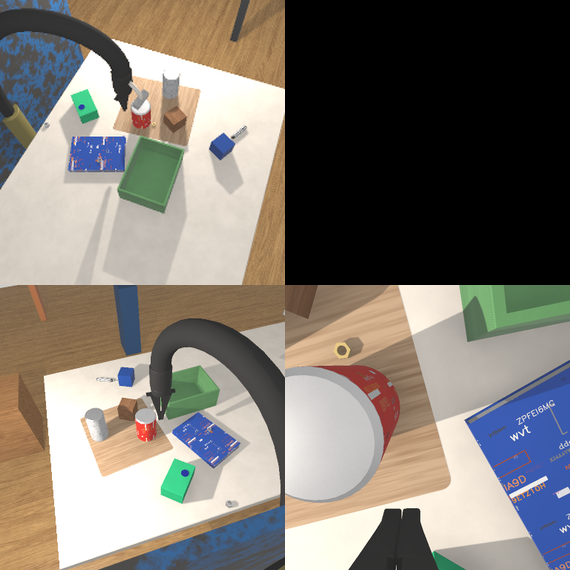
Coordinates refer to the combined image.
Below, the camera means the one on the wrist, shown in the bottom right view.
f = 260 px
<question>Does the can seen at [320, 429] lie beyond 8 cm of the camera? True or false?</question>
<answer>True.</answer>
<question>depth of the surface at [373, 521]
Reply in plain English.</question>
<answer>I'd say 26.4 cm.</answer>
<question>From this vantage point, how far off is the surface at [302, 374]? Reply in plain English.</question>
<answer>The camera is 12.0 cm from the surface at [302, 374].</answer>
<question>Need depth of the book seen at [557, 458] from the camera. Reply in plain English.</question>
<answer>It's 22.9 cm away.</answer>
